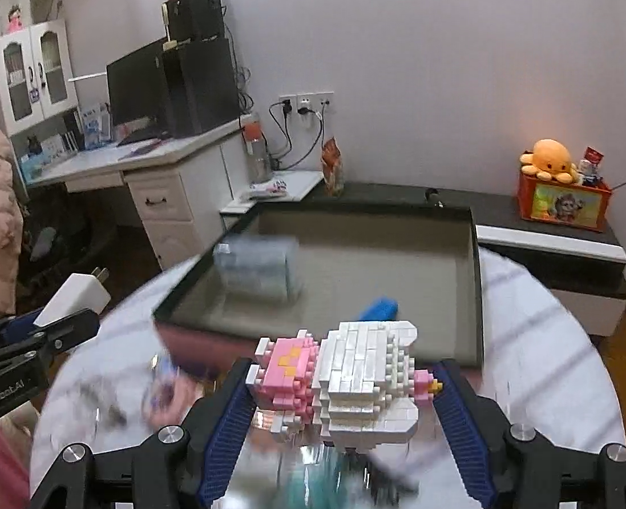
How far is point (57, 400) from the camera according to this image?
0.28 metres

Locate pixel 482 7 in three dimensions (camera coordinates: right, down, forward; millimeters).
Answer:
(561, -883, 901)

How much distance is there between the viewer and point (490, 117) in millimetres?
1110

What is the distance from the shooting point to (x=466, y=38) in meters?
0.99

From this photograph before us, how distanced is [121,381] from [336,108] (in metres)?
1.28

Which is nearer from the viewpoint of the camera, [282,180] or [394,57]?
[394,57]

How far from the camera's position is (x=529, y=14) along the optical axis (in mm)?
839

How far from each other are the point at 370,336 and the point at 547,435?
203 mm

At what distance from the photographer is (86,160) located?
152.7cm

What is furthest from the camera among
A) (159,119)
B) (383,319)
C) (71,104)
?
(71,104)

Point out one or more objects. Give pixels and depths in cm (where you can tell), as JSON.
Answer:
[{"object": "dark-rimmed shallow tray", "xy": [476, 285], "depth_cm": 28.2}, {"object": "blurred pale clear box", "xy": [259, 266]}]

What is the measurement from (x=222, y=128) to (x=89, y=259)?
136.7 centimetres

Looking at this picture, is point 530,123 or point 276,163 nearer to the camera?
point 530,123

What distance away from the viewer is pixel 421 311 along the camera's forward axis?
327 millimetres

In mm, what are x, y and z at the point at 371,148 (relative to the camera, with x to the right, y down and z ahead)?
(231, -431, 1367)

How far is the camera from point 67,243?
158.5cm

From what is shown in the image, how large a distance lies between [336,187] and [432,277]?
1.02 metres

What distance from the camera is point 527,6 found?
825 mm
